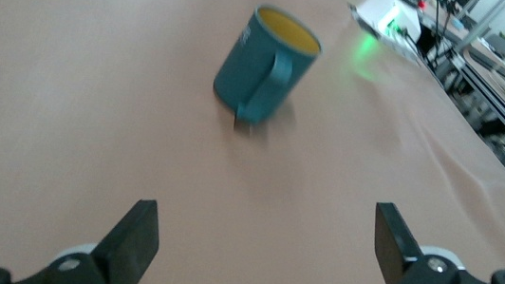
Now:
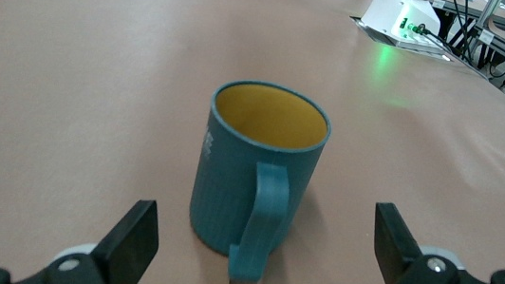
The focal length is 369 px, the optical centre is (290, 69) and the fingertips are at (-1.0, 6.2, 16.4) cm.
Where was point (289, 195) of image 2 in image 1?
[291, 75]
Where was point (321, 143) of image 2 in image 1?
[316, 53]
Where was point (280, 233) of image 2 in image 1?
[274, 103]
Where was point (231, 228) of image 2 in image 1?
[244, 91]
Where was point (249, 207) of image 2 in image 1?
[263, 77]
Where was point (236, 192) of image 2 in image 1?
[256, 68]
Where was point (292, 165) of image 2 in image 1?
[296, 60]
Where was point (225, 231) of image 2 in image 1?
[240, 92]
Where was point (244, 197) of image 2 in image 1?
[260, 72]
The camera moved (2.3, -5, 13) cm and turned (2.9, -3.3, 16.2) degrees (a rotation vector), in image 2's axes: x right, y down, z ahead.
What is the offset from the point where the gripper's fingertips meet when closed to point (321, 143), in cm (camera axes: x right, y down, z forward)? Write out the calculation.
Match in image 1: (316, 53)
Lens distortion: small
Without the rotation = (316, 53) rotated by (-2.9, 3.3, -16.2) degrees = (334, 62)
Parallax in y = 62 − 143 = -81 px
Pixels from centre = 62 − 69 = -7 px
Depth = (focal length × move down − pixels from centre × move ahead) / parallax = (369 × (-5) − (-7) × 13) / (-81) = (-1845 − (-91)) / (-81) = -1754 / (-81) = 21.7 cm
Right of the camera = (x − centre x) × depth / focal length = (321 − 290) × 21.7 / 369 = 1.8 cm
Down from the camera = (y − centre y) × depth / focal length = (143 − 69) × 21.7 / 369 = 4.4 cm
From the fingertips = (right, down, depth) − fingertips = (1.8, 4.4, 21.7) − (-1.0, 6.2, 16.4) = (2.8, -1.8, 5.3) cm
Between the fingers? no
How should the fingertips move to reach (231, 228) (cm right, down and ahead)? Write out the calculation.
Match in image 1: (244, 91)
Lens distortion: small
Without the rotation = (244, 91) rotated by (-2.9, 3.3, -16.2) degrees = (276, 118)
Parallax in y = 118 − 228 = -110 px
Pixels from centre = 118 − 69 = 49 px
Depth = (focal length × move down − pixels from centre × move ahead) / parallax = (369 × (-5) − 49 × 13) / (-110) = (-1845 − 637) / (-110) = -2482 / (-110) = 22.6 cm
Right of the camera = (x − centre x) × depth / focal length = (231 − 290) × 22.6 / 369 = -3.6 cm
Down from the camera = (y − centre y) × depth / focal length = (228 − 69) × 22.6 / 369 = 9.7 cm
From the fingertips = (right, down, depth) − fingertips = (-3.6, 9.7, 22.6) − (-1.0, 6.2, 16.4) = (-2.6, 3.5, 6.2) cm
Between the fingers? no
